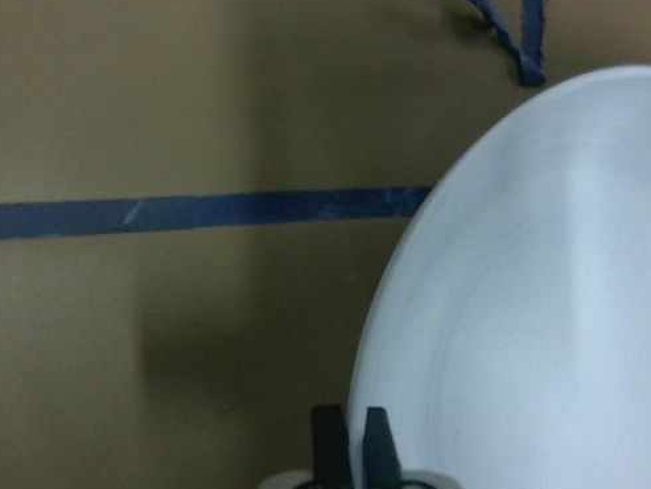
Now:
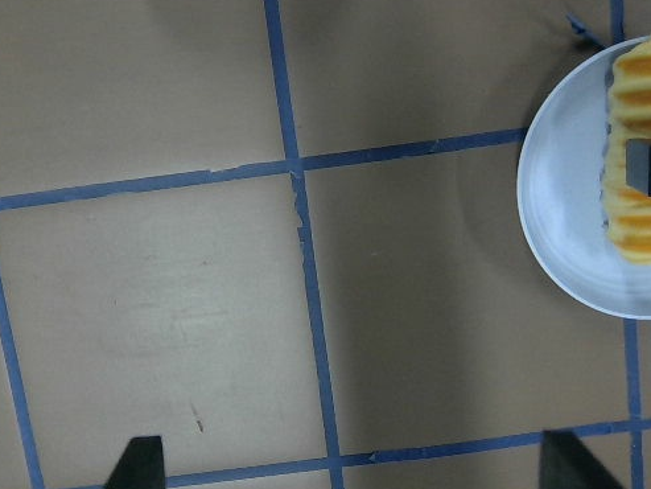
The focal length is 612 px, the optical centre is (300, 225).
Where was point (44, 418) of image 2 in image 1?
out of view
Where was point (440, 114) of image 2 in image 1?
[151, 137]
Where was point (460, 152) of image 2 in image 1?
[195, 235]
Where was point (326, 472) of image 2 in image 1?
out of view
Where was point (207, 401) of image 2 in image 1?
out of view
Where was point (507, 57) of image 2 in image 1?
[316, 27]
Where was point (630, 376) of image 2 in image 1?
out of view
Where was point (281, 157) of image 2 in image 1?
out of view
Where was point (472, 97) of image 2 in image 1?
[230, 106]
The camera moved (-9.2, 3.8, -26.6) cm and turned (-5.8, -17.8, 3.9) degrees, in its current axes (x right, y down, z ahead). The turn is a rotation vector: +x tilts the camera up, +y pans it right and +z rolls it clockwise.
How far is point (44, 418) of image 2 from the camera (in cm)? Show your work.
Match in image 1: out of view, so can't triangulate
Depth by eye ≈ 48.6 cm
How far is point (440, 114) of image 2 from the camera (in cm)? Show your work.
Match in image 1: (151, 137)
Lens distortion: small
Corrected for the turn = (151, 137) rotated by (5.8, 17.8, -3.9) degrees = (335, 79)
Shift in x = 335 - 440 = -105 px
Pixels from centre = 335 - 300 = 35 px
Depth = (focal length × move right - pixels from centre × move ahead) / shift = (612 × (-9.2) - 35 × (-26.6)) / (-105) = (-5630.4 - (-931)) / (-105) = -4699.4 / (-105) = 44.8 cm
